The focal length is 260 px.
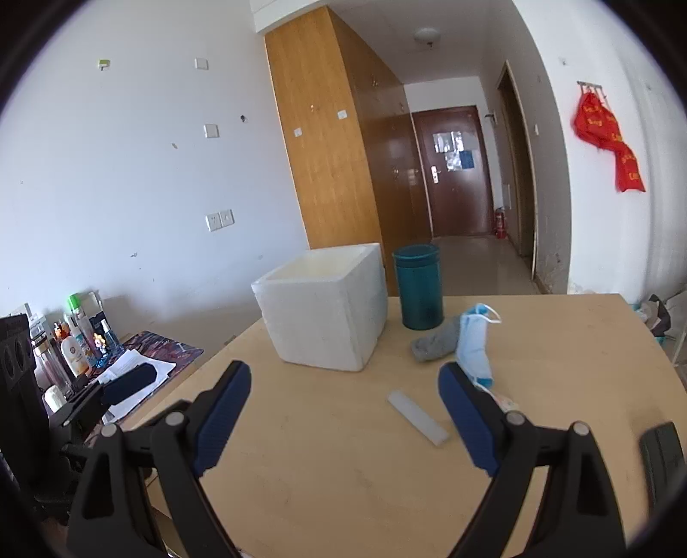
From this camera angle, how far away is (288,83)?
1.449m

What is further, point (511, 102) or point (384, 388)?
point (511, 102)

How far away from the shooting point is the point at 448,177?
350.2cm

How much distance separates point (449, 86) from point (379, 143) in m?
2.551

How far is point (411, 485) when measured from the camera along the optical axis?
0.210 m

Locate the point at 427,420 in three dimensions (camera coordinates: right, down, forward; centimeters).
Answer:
(10.2, 15.8, 28.7)

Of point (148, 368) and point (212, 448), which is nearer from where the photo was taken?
point (212, 448)

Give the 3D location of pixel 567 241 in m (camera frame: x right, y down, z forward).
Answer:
(1.383, -0.316, 1.164)

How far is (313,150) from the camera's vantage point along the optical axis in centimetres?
164.7

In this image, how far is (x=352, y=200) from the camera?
1715 millimetres

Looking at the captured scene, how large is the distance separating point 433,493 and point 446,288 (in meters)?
2.270

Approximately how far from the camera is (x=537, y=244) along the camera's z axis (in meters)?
1.827

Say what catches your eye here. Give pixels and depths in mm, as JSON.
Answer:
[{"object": "grey cloth", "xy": [434, 343], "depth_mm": 393}, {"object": "white foam box", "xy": [328, 310], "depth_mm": 370}, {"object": "teal cup", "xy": [418, 285], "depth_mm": 449}, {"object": "bench", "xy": [343, 450], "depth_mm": 274}]

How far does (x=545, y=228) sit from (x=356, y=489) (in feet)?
7.164

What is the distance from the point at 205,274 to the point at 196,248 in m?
0.139

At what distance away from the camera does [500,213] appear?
3.230 metres

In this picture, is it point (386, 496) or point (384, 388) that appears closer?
point (386, 496)

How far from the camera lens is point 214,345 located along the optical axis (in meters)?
1.224
